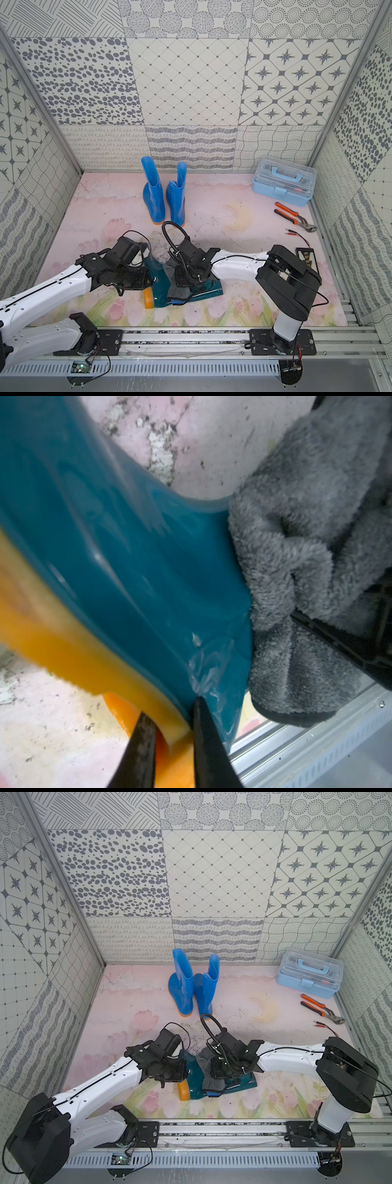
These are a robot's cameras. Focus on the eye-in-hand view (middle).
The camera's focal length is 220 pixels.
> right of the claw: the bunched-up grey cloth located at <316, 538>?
Yes
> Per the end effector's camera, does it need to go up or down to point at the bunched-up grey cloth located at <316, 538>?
Should be up.
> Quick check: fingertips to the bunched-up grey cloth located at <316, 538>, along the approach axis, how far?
About 4.4 centimeters.
